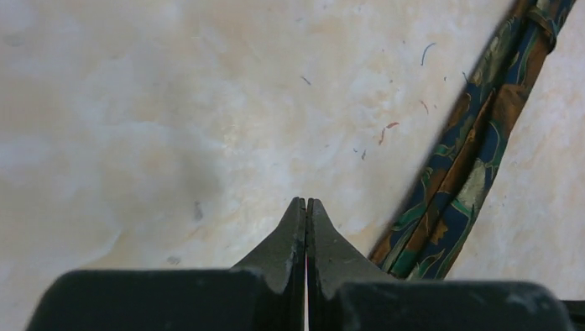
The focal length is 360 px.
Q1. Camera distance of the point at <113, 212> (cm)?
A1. 16.0 cm

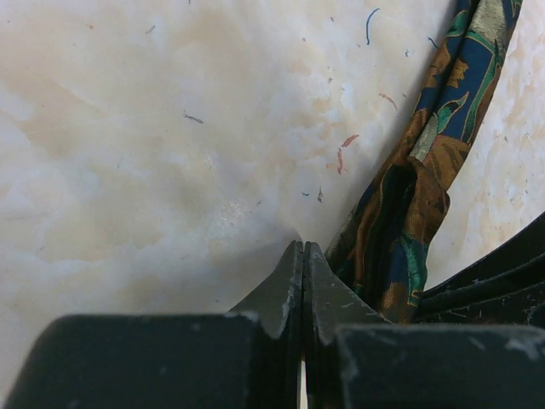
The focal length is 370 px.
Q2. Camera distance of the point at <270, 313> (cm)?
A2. 8.1 cm

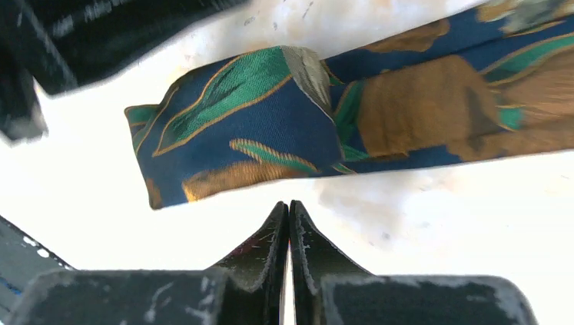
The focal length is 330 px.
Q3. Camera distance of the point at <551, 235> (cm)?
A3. 12.7 cm

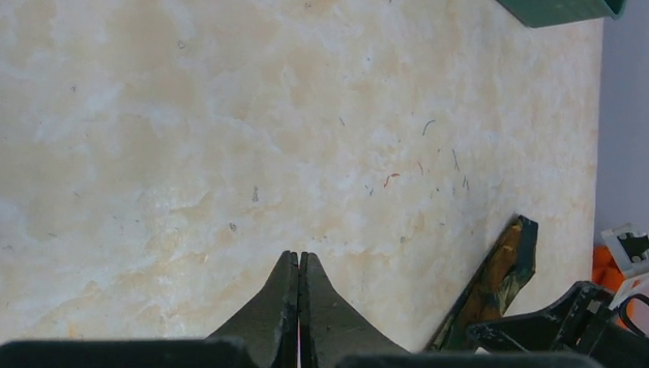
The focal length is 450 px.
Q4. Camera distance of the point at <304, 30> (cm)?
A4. 30.8 cm

